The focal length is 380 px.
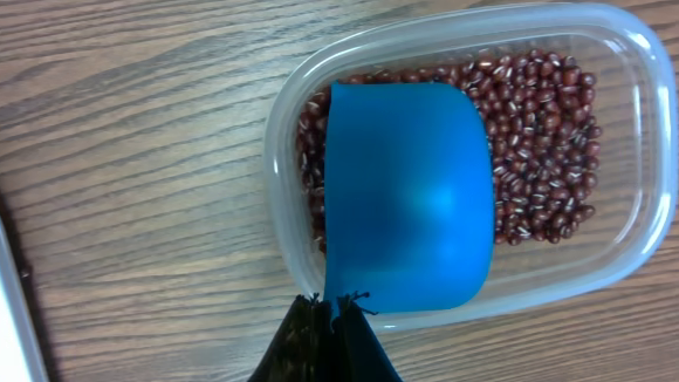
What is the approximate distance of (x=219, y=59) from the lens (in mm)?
197

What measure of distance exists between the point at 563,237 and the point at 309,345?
0.159 meters

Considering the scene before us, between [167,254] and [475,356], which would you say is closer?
[167,254]

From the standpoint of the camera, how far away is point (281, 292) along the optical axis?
22.4 centimetres

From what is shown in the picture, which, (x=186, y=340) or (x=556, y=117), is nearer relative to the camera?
(x=556, y=117)

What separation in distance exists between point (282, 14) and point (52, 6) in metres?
0.116

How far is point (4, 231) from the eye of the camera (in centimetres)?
19.5

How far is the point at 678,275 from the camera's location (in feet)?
0.796

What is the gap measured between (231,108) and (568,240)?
21.3cm

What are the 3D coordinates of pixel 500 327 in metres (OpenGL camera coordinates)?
(0.101, -0.085, -0.240)

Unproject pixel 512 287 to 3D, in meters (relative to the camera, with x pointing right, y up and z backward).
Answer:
(0.106, -0.059, -0.235)

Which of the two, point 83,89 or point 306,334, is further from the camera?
point 83,89

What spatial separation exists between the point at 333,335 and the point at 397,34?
101mm

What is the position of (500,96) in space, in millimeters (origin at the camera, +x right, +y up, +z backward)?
(74, 43, -173)

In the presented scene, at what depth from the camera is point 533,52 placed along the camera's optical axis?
0.541 feet

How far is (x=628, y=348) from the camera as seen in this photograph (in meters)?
0.250

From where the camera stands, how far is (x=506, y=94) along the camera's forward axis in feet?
0.564

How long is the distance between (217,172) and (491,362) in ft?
0.676

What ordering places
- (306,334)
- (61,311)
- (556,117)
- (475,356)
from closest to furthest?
(306,334), (556,117), (61,311), (475,356)

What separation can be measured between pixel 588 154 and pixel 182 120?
0.201 metres

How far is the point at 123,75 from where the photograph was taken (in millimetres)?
194

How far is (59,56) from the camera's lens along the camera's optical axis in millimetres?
190

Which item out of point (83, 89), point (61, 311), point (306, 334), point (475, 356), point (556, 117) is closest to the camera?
point (306, 334)
